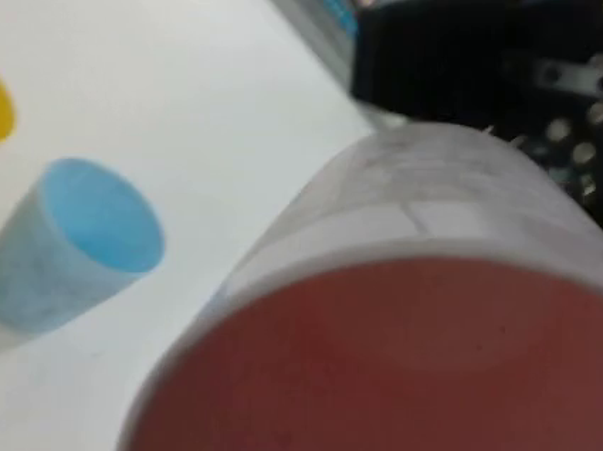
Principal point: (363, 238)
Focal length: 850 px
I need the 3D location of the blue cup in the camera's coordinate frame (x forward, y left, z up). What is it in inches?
(19.1, 6.2, 0.0)
